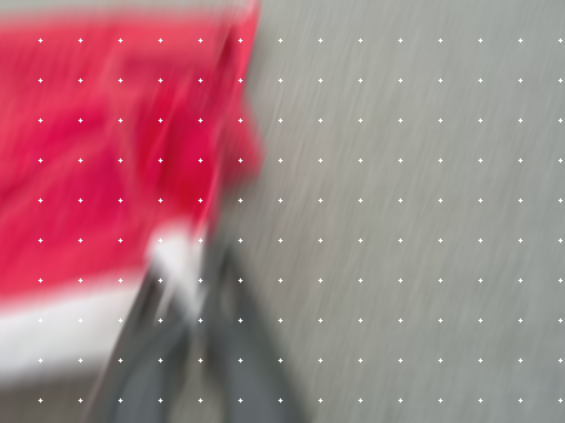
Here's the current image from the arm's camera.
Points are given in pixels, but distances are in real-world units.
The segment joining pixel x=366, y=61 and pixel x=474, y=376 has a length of 14 cm.
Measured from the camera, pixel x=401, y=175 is 18 cm away.
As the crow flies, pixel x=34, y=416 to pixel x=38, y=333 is 4 cm.
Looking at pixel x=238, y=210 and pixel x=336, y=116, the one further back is pixel x=336, y=116.
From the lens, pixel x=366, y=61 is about 22 cm away.
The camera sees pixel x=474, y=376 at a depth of 13 cm.
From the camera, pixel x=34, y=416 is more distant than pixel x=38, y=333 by 2 cm.
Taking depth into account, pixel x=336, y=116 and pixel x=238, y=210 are 6 cm apart.
